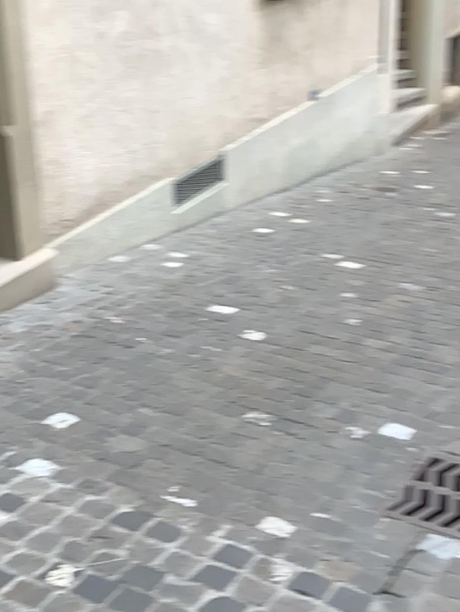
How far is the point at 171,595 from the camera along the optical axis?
2658 millimetres

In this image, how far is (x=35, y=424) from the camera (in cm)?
356

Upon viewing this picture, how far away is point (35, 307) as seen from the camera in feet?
15.3

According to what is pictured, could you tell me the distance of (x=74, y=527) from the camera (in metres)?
2.94

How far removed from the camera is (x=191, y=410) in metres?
3.76

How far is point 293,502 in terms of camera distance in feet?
10.4

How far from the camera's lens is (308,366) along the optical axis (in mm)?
4230

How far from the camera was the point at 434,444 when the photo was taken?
3631 millimetres

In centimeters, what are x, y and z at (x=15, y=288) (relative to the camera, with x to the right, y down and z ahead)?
(-102, -8, 488)

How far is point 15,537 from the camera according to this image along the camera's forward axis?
286cm
